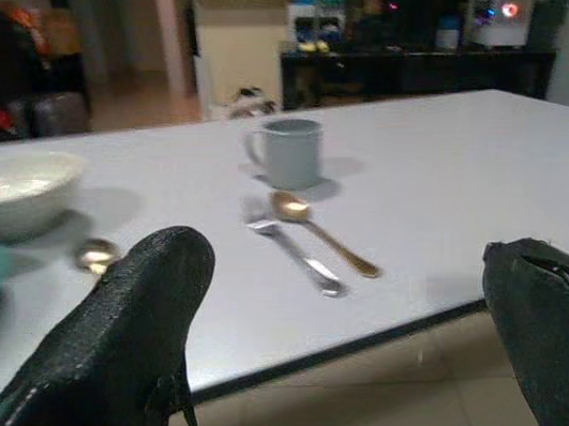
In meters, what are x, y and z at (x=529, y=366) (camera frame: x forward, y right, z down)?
(0.078, 0.045, 0.028)

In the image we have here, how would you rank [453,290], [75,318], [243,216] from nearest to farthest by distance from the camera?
[75,318], [453,290], [243,216]

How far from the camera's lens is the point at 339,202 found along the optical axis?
50.5 centimetres

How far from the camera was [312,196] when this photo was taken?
20.65 inches

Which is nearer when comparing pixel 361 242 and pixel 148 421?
pixel 148 421

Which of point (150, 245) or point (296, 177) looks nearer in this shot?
point (150, 245)

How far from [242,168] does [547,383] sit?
1.852 feet

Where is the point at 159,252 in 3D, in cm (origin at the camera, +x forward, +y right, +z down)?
(8.1, -2.3, 0.7)

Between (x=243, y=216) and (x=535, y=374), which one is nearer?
(x=535, y=374)

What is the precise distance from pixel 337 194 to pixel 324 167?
9.3cm

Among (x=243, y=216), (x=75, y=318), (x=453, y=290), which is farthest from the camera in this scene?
(x=243, y=216)

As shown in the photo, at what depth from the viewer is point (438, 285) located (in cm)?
35.3

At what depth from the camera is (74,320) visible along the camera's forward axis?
0.07 meters

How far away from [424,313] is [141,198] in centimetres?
36.6

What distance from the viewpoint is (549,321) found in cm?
7.2

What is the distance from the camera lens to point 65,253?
0.43m

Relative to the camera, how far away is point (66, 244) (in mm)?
442

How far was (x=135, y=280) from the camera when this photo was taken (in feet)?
0.23

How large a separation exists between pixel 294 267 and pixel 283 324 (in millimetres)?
74

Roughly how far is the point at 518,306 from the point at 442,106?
96.7 cm

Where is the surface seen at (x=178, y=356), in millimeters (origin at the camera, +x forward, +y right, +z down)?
(81, -19, 26)

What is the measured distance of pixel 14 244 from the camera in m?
0.45

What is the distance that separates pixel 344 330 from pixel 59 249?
0.945 feet
